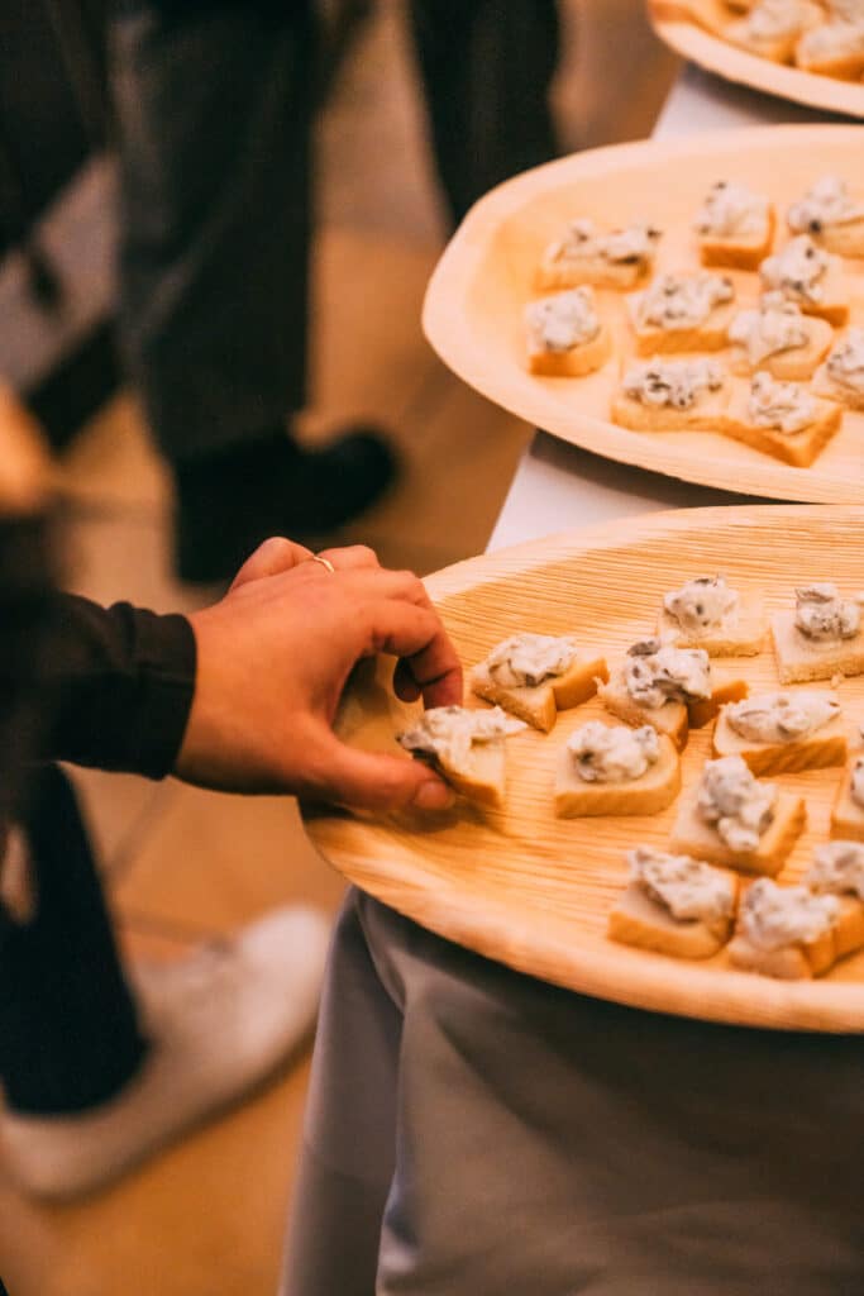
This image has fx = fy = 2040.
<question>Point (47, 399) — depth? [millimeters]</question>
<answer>2231</answer>
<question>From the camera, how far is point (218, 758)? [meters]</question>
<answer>0.945</answer>
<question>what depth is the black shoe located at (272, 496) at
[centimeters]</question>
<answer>202.7</answer>
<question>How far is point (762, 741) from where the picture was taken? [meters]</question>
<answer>0.994</answer>
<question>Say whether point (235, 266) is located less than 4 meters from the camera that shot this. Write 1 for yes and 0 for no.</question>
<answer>1</answer>
